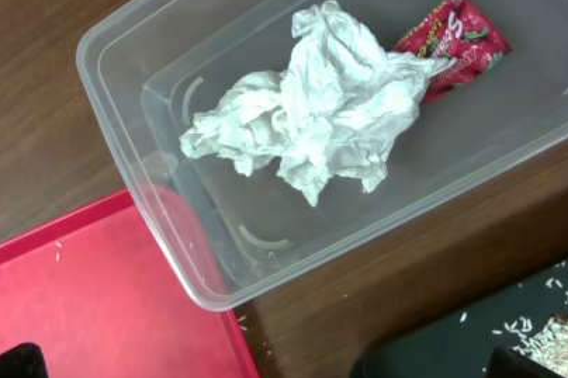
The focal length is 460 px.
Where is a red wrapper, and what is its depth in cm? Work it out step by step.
Pixel: (454, 34)
Endpoints: (423, 20), (472, 78)
Size in pixels = √((472 - 423)² + (78 - 20)²) = 76 px
Physical size ≈ 5.2 cm
Distance from the camera = focal length · physical size / size in pixels = 460 · 5.2 / 76 = 31.5 cm
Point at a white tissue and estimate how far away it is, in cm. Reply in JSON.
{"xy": [319, 114], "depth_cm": 30.5}
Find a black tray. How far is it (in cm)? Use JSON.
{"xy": [414, 377], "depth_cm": 32.5}
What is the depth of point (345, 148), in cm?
30.6
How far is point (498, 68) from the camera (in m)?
0.317
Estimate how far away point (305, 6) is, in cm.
34.4
